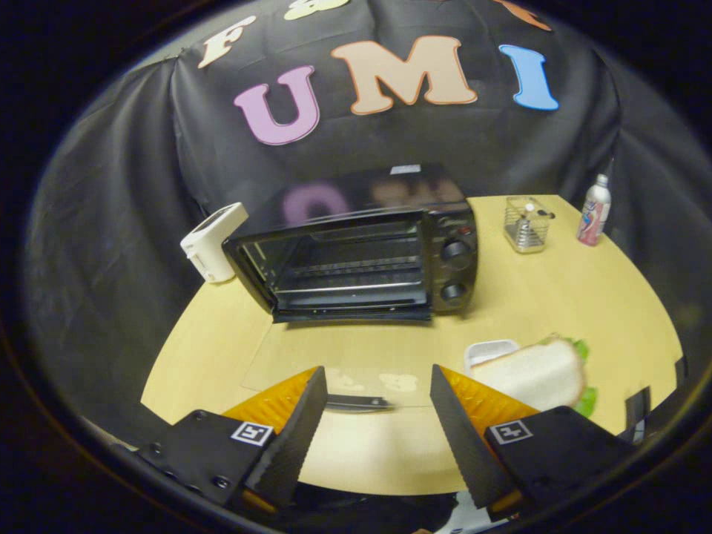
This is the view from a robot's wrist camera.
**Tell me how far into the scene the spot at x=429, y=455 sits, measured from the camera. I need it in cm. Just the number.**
19.3

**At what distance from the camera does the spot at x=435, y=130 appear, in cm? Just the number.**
57.1

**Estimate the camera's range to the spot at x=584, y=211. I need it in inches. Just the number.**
14.4

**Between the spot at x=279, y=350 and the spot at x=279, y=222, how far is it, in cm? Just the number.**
24.8

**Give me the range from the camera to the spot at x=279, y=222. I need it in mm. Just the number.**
317

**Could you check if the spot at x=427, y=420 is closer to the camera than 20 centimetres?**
no

